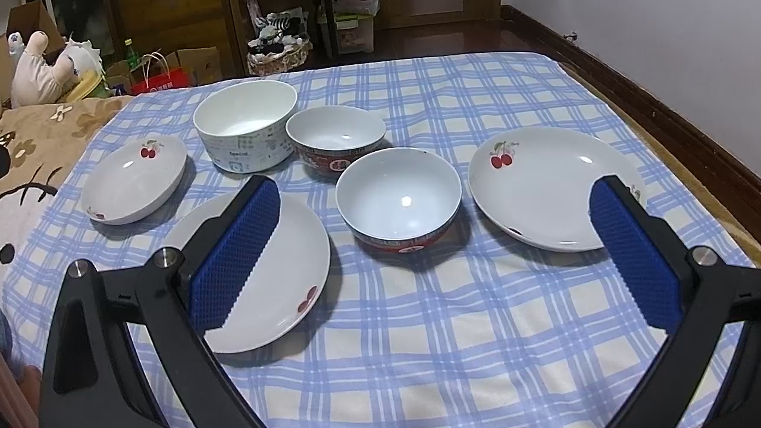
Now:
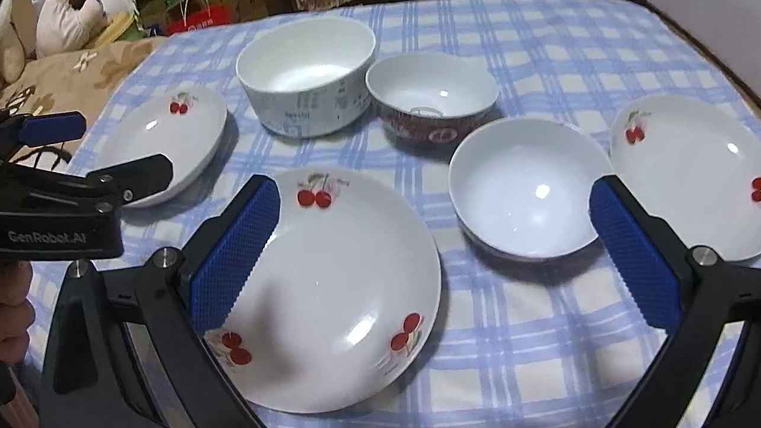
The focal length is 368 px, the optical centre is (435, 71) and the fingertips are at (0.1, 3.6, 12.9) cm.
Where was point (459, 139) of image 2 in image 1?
[347, 166]
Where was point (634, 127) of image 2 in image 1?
[501, 155]
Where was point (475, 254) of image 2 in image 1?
[361, 247]
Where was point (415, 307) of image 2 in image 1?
[314, 282]
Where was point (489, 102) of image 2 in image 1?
[374, 139]
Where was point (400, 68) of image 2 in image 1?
[313, 117]
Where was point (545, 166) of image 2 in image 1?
[409, 182]
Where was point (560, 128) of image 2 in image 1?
[423, 155]
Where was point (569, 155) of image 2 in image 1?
[430, 174]
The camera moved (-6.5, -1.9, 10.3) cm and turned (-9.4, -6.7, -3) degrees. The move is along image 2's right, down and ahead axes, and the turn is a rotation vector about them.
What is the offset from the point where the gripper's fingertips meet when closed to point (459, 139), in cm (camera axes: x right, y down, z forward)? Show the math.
Match in image 1: (347, 166)
Lens distortion: too large to triangulate
Depth ~ 29.3 cm
Right of the camera = (x - centre x) * depth / focal length = (459 - 435) * 29.3 / 368 = 1.9 cm
Down from the camera = (y - centre y) * depth / focal length = (139 - 71) * 29.3 / 368 = 5.4 cm
Offset = (right, down, depth) - fingertips = (1.9, 5.4, 29.3) - (0.1, 3.6, 12.9) = (1.8, 1.8, 16.4) cm
Between the fingers? no
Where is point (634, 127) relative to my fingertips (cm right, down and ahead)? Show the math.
Match in image 1: (501, 155)
Lens distortion: too large to triangulate
Depth ~ 29.8 cm
Right of the camera ~ 18.2 cm
Down from the camera ~ 5.1 cm
Offset = (right, down, depth) - fingertips = (18.2, 5.1, 29.8) - (0.1, 3.6, 12.9) = (18.1, 1.5, 16.9) cm
Between the fingers? no
